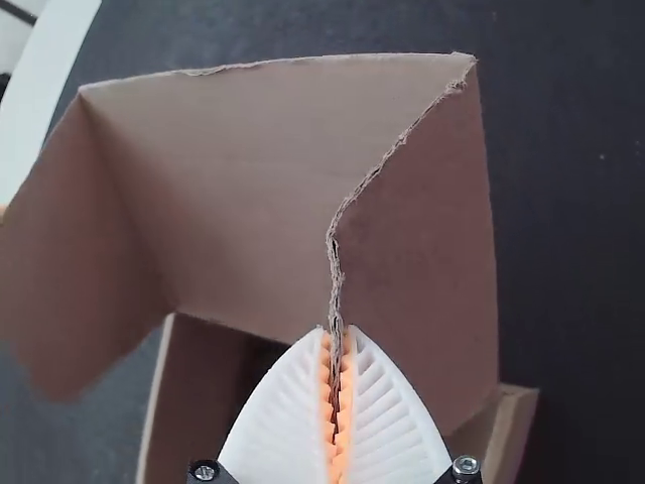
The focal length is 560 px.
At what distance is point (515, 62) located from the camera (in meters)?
0.309

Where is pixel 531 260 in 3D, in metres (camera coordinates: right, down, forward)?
(0.107, 0.003, 0.280)

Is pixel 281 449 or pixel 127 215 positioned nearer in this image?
pixel 281 449

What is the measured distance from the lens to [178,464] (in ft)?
0.893

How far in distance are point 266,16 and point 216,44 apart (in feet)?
0.175

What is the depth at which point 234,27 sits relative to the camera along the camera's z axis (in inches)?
17.35

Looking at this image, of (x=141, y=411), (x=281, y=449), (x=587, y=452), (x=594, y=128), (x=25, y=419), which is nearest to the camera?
(x=281, y=449)

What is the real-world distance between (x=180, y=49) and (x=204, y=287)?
1.019 feet

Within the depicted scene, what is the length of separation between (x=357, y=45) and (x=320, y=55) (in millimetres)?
29

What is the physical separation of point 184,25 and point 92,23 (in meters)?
0.208

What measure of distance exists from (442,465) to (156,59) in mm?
484

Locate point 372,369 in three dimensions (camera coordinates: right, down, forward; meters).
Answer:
(0.010, 0.029, 0.136)

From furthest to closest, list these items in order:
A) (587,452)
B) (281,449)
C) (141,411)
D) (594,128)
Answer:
(141,411), (594,128), (587,452), (281,449)

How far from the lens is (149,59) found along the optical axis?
0.491m

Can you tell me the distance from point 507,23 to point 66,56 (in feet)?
1.809

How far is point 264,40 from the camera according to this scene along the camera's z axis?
0.417 meters

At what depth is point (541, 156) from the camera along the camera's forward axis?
11.40 inches

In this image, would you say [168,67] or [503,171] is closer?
[503,171]

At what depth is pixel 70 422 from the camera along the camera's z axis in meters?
0.428

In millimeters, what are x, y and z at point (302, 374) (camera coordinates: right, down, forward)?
(-7, 30, 136)

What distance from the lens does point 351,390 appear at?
130mm

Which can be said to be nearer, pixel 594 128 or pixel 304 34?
pixel 594 128

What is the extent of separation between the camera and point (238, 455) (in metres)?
0.111
